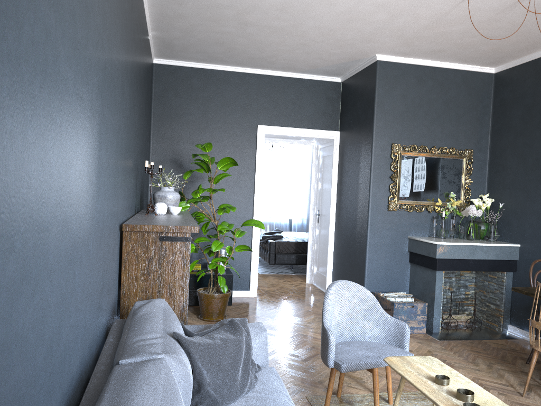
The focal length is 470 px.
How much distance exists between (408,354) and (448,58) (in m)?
3.64

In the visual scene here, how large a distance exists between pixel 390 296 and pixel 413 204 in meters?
1.11

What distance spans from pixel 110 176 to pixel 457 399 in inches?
74.4

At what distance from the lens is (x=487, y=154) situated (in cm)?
562

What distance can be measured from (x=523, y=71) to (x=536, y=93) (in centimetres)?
35

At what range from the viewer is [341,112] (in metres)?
6.37

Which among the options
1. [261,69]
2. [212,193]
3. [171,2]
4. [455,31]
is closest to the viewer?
[171,2]

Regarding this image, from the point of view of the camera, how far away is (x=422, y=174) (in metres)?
5.43

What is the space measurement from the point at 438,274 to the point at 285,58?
3.02 meters

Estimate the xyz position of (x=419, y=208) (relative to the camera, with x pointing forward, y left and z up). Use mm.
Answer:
(5434, -1731, 29)

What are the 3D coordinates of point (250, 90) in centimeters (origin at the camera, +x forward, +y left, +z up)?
(614, 27, 158)

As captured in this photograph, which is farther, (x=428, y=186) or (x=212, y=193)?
(x=428, y=186)

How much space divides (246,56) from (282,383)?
4094mm

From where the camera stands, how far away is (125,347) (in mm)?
1869

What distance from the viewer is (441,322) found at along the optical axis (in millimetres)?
5141

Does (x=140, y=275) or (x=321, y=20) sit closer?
(x=140, y=275)

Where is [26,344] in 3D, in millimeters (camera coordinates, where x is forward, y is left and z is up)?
(1026, 534, -294)

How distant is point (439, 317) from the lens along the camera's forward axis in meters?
4.97

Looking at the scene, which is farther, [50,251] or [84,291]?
[84,291]

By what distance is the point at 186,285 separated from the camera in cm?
290

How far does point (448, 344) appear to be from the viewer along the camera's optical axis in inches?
180

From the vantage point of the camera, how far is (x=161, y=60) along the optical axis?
5.87 meters

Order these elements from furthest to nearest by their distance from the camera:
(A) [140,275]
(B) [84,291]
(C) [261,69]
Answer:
(C) [261,69]
(A) [140,275]
(B) [84,291]
